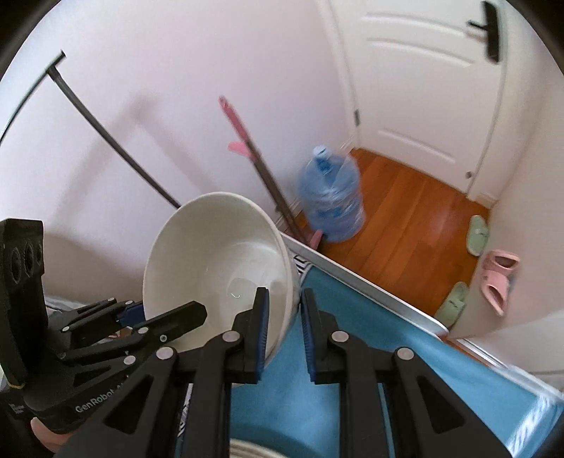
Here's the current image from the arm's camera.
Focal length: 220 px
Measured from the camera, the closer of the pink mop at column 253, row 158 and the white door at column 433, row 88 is the pink mop.
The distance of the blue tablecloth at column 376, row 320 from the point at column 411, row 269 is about 747mm.
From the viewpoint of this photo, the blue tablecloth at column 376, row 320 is 176mm away.
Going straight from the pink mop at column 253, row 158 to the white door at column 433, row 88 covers 782mm.
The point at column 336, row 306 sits 195mm from the camera.
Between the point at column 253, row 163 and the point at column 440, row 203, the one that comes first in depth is the point at column 253, row 163.
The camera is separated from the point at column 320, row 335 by 78mm.
